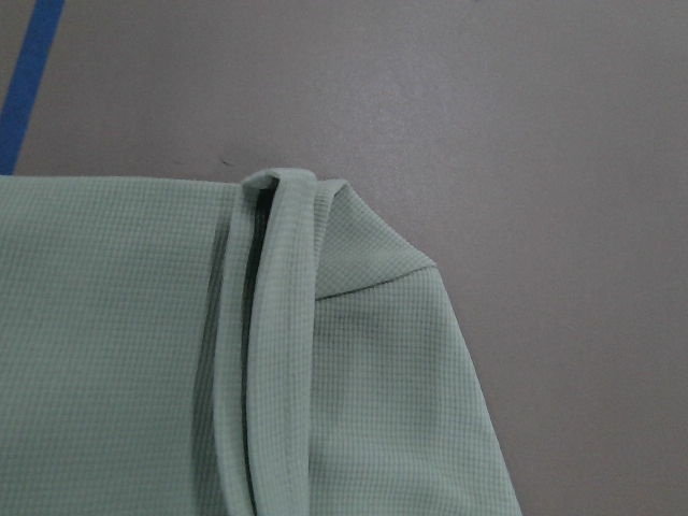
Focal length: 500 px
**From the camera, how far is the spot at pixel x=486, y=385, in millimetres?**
203 millimetres or so.

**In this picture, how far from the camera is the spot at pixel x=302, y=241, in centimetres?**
18.6 centimetres or so.

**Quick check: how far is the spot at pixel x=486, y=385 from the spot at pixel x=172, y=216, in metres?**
They're about 0.142 metres apart.

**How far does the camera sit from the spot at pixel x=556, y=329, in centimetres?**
Estimated at 21.8 centimetres.

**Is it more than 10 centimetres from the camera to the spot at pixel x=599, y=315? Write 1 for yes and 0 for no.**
1

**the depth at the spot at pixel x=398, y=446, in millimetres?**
It's roughly 188 millimetres from the lens.

